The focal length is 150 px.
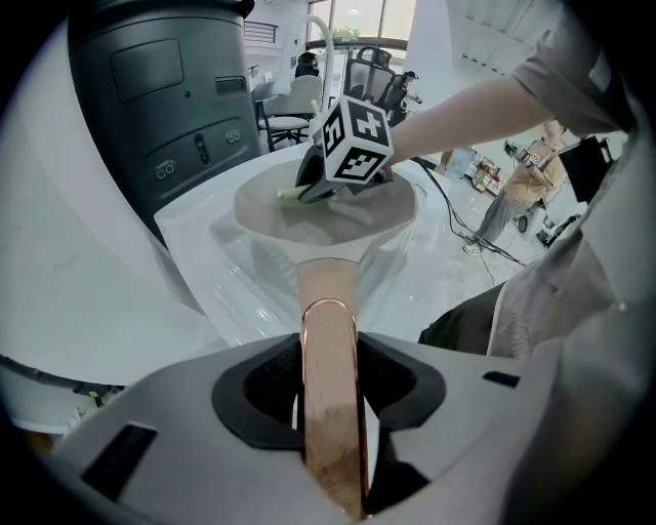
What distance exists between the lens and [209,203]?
0.249 meters

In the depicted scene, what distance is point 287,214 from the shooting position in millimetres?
315

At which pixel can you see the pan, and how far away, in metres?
(306, 214), 0.319 metres

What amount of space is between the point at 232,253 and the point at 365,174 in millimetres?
213

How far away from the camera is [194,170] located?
30.8 centimetres

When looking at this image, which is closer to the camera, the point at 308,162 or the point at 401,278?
the point at 401,278

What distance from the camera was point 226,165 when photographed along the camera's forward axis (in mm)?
391

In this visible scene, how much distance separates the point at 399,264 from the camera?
0.727ft

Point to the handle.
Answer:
(328, 309)

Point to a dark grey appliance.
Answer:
[174,114]

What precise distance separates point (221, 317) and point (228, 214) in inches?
7.12

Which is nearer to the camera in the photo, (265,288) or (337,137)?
(337,137)

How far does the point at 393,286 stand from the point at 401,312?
37 mm

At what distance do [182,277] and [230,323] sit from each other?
104 millimetres

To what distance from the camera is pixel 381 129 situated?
0.141 meters

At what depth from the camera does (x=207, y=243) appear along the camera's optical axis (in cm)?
20.5

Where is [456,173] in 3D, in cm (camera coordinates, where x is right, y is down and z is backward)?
(250.9, -166.1, -223.7)

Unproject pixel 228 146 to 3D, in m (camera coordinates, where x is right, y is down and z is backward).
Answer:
(-0.302, -0.348, -0.362)

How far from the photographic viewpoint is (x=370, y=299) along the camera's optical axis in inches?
7.49

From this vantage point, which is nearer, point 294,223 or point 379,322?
point 379,322
